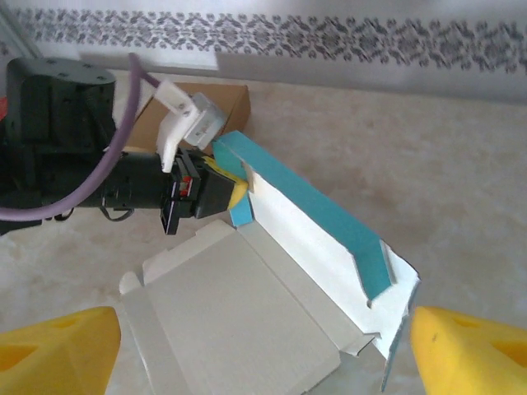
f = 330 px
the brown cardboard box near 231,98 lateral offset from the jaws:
left by 4.7 cm
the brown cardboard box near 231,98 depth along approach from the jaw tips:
44.5 cm
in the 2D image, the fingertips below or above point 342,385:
above
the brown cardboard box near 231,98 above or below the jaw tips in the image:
above
